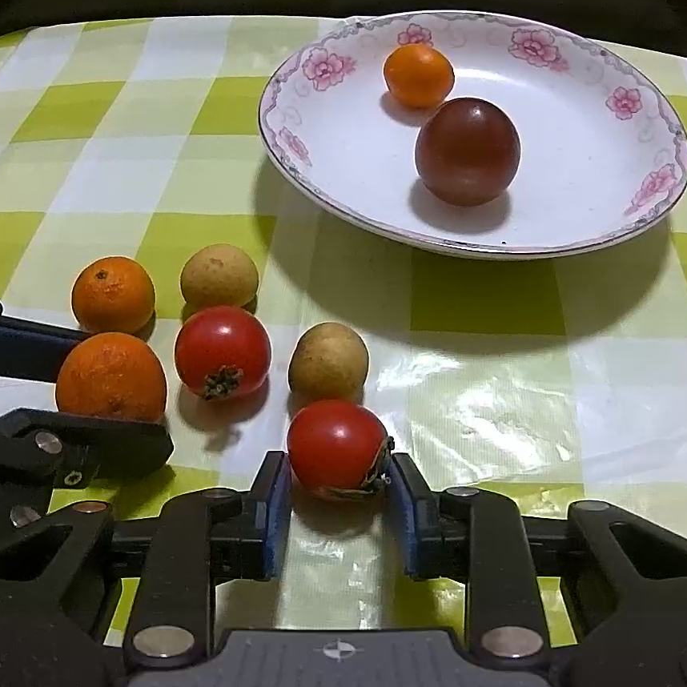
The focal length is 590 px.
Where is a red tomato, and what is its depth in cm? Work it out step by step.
Pixel: (338, 448)
Opposite edges: (288, 447), (387, 443)
Size in the image = √((387 − 288)² + (447 − 443)²) = 99 px
True size ≈ 2.4 cm
Distance = focal length × true size ÷ size in the image = 590 × 2.4 ÷ 99 = 14.3 cm
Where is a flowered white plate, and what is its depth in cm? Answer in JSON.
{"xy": [500, 250], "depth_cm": 17.5}
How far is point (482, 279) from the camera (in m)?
0.212
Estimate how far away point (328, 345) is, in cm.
17.3
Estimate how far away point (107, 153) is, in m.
0.268
